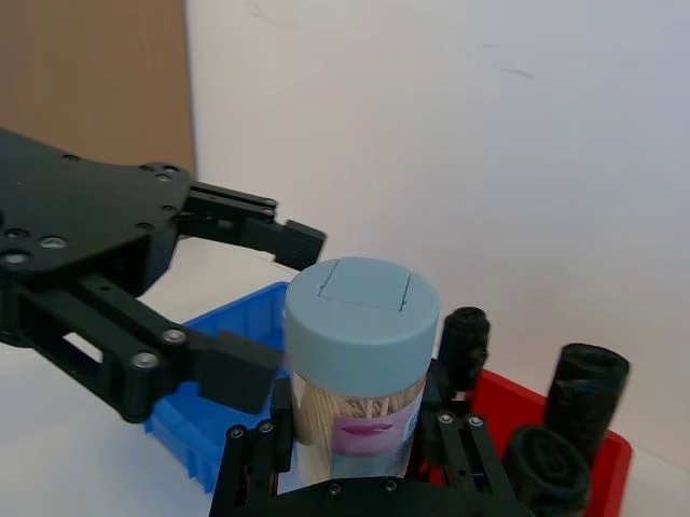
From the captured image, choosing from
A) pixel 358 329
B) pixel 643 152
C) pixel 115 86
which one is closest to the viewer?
pixel 358 329

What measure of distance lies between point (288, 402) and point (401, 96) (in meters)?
0.45

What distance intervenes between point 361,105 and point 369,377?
19.54 inches

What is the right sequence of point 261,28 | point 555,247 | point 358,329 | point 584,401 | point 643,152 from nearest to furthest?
1. point 358,329
2. point 584,401
3. point 643,152
4. point 555,247
5. point 261,28

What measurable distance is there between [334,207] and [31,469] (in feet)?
1.49

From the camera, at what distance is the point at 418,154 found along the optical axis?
20.42 inches

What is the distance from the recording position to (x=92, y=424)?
0.42 metres

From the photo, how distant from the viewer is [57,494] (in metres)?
0.36

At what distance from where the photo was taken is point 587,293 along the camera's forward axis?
1.430 ft

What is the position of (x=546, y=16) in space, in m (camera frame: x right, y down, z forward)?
(0.190, -0.228, 0.395)

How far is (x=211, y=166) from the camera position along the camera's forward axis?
31.55 inches

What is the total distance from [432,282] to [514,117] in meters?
0.22

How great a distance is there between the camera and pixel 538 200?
17.44 inches

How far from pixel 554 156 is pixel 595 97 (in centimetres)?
6.2

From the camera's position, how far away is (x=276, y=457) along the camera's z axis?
0.14m

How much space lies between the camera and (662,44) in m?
0.35

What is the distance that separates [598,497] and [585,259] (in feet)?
0.71

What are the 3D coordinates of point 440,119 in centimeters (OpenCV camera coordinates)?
(11.2, -16.2, 48.9)

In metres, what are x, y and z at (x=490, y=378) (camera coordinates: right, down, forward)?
(0.148, 0.121, 0.427)

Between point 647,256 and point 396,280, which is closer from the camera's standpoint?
point 396,280

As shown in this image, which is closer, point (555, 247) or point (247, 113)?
point (555, 247)

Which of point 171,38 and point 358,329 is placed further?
point 171,38

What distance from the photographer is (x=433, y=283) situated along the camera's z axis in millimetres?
557
